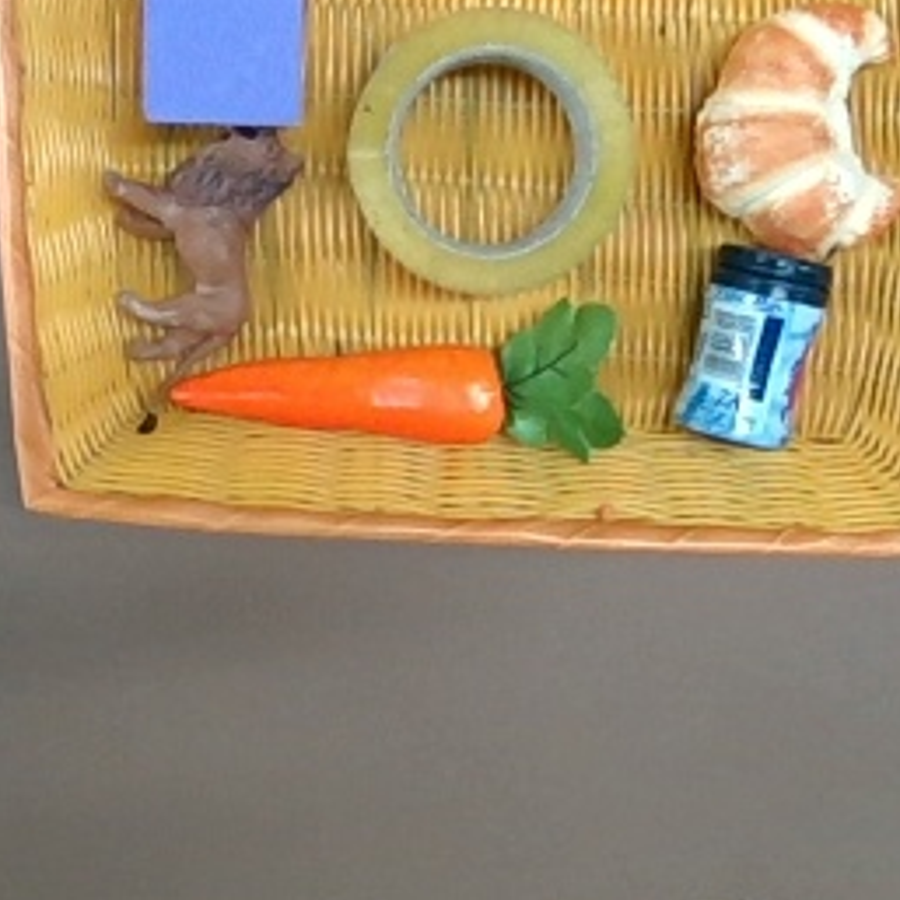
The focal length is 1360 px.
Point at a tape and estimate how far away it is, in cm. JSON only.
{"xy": [520, 40], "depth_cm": 53.8}
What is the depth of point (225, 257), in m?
0.56
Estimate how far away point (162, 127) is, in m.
0.57
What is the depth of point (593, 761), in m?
0.63
